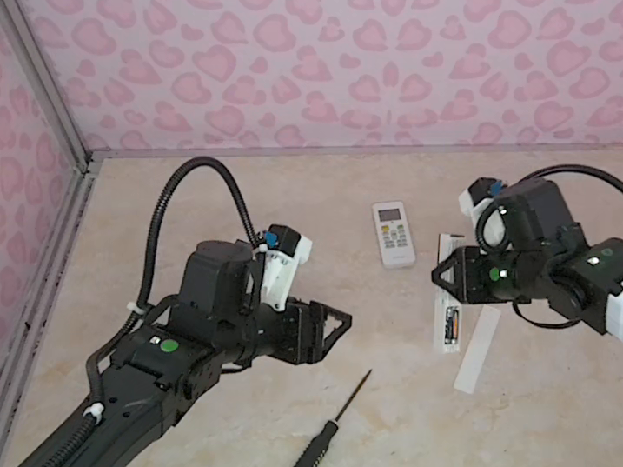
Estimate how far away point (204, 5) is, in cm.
103.1
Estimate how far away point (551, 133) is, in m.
1.247
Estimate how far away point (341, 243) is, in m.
1.112
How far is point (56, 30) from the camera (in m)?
1.055
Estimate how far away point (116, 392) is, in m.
0.535
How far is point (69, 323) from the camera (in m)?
1.011
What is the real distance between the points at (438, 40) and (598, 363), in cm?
56.8
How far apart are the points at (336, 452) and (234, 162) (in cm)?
58.3
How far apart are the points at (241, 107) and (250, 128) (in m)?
0.051
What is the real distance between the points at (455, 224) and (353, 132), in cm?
26.8
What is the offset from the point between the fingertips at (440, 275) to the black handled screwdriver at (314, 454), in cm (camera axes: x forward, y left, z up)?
0.8, 16.4, -23.6
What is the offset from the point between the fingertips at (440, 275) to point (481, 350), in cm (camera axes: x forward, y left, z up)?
12.1, -7.6, -12.5
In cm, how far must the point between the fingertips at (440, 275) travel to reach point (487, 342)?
19.1
